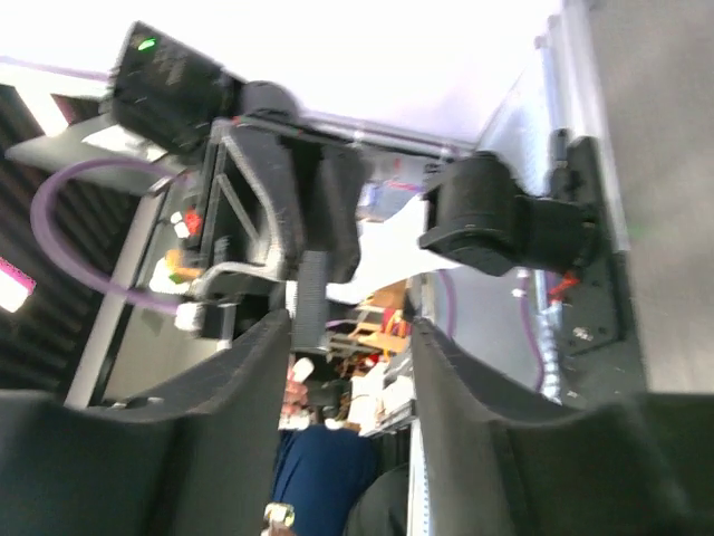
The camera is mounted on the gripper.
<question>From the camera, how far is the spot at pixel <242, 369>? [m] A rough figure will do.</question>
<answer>0.09m</answer>
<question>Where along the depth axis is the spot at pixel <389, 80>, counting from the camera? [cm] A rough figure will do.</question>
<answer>64cm</answer>
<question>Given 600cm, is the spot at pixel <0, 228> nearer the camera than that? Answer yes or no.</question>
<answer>yes</answer>
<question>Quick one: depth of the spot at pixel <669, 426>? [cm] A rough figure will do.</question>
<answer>3cm</answer>
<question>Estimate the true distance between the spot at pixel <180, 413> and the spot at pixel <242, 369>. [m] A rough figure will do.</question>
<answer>0.03m</answer>
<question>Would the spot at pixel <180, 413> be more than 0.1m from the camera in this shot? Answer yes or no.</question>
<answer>no</answer>
